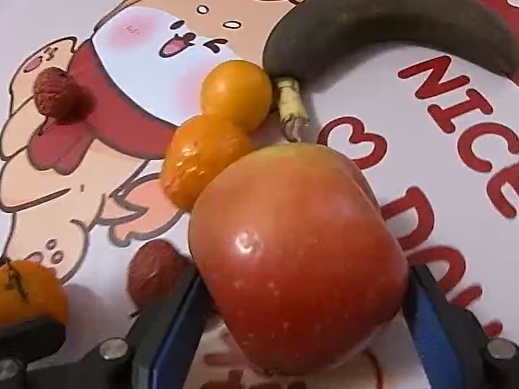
Input: To reach the banana, does the small orange at (24, 289) need to go left or right, judging by the image?
Options: right | left
Output: right
Input: Is the apple too wide to fit between gripper fingers that open to 0.09 m?
Options: No | Yes
Output: No
Input: Which way across the photo must the apple be dragged so that it reaches the small orange at (24, 289)? Answer right or left.
Options: left | right
Output: left
Input: In the image, to move the banana to the small orange at (24, 289), is the direction down or up?
Options: down | up
Output: down
